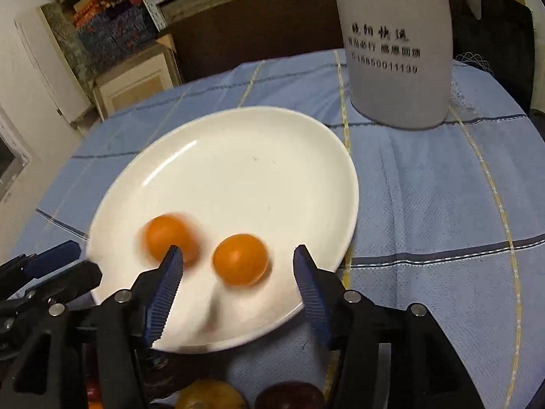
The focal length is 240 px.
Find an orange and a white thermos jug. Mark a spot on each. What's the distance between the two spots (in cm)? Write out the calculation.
Orange: at (240, 258), depth: about 14.2 cm
White thermos jug: at (411, 23), depth: about 13.1 cm
Gap across the image: about 24.2 cm
Depth gap = 14.2 - 13.1 = 1.1 cm
Straight-line distance = sqrt(gap across the image^2 + depth gap^2) = sqrt(24.2^2 + 1.1^2) = 24.2 cm
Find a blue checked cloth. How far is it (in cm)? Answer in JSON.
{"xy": [435, 239], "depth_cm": 13.2}
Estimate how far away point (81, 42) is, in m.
1.07
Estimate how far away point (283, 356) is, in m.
0.12
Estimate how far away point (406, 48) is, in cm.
15.0
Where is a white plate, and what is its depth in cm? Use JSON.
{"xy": [266, 172], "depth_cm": 22.9}
